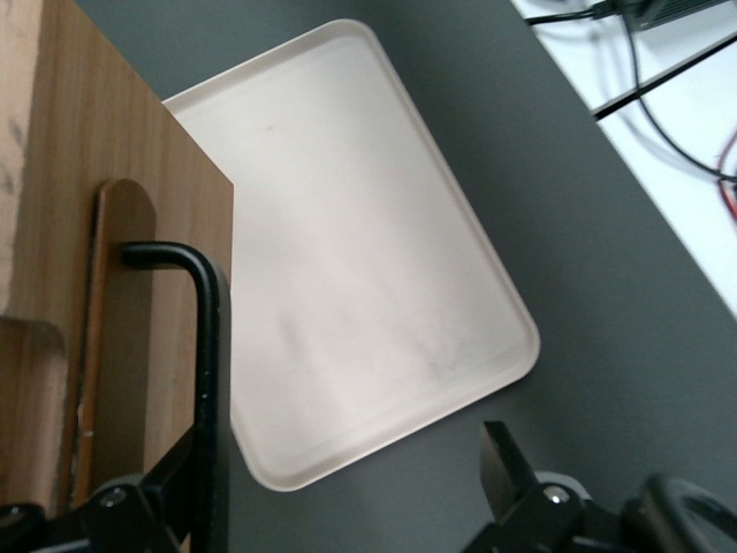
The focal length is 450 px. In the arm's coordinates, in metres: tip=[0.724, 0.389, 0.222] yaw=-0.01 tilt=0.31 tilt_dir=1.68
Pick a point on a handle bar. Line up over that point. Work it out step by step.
Handle bar: pixel (207, 345)
Spot straight below the gripper: (375, 384)
Gap right in the picture ≈ -0.037 m
Gap up in the picture ≈ 0.030 m
Picture right, in the arm's axes = (cos(yaw), sin(yaw)) = (cos(-0.01), sin(-0.01)) = (1.000, -0.010)
Picture up, in the arm's axes = (-sin(yaw), cos(yaw)) = (0.010, 1.000)
Move = gap right * picture right + gap up * picture up = -0.037 * (1.000, -0.010) + 0.030 * (0.010, 1.000) = (-0.037, 0.030) m
Goal = tip + move = (0.724, 0.389) + (-0.037, 0.030) = (0.687, 0.419) m
Length of the move = sqrt((-0.037)^2 + 0.030^2) = 0.048 m
Already lined up (within 0.02 m)? 0.048 >= 0.02, so no
